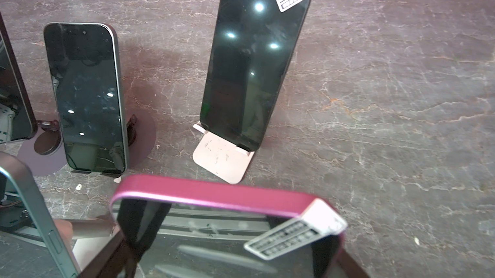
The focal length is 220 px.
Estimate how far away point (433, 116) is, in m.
0.277
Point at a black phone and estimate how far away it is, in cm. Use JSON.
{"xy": [82, 45], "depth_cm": 20.5}
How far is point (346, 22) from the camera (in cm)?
37.5
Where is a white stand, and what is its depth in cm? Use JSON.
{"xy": [219, 156], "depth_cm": 26.8}
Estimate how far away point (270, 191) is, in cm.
6.2
